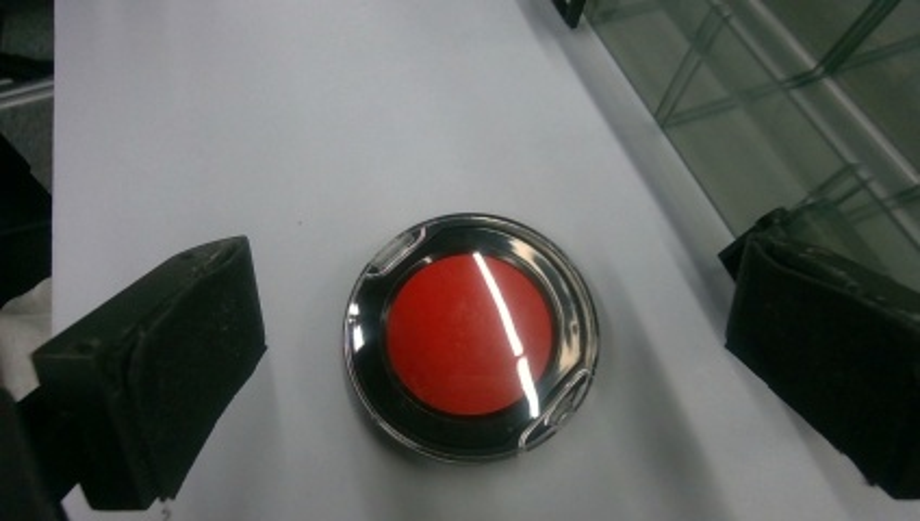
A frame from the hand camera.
How wide does the hand have to open to take the round red push button at pixel x=467, y=320? Answer: About 1.6 inches
Say the depth of the round red push button at pixel x=467, y=320. Answer: About 4.6 inches
